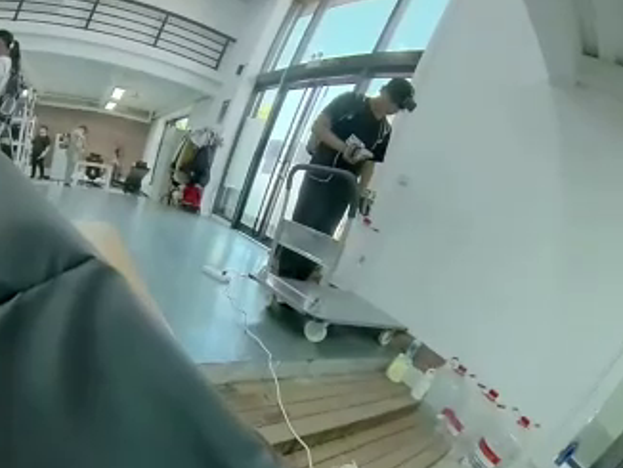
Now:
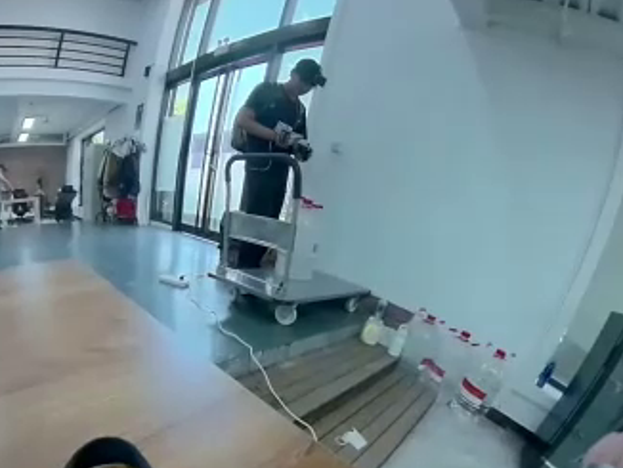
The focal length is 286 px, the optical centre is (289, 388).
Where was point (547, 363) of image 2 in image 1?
[570, 442]
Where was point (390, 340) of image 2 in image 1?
[415, 382]
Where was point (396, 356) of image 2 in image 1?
[417, 399]
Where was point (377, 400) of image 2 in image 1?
[386, 439]
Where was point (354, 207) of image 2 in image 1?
[409, 241]
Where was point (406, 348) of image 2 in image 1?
[429, 394]
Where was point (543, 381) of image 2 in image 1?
[562, 459]
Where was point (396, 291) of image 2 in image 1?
[432, 335]
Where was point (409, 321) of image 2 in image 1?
[439, 367]
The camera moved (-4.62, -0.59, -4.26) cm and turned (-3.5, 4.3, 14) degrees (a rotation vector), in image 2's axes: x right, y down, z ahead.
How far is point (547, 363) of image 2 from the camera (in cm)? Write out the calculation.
In image 1: (570, 442)
Lens distortion: too large to triangulate
Depth ≈ 149.6 cm
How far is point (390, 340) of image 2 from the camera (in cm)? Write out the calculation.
In image 1: (415, 382)
Lens distortion: small
Corrected for the turn = (415, 382) rotated by (3.5, -4.3, -14) degrees = (384, 338)
Disparity in x = 384 - 390 = -6 px, too small to triangulate
Depth ≈ 189.9 cm
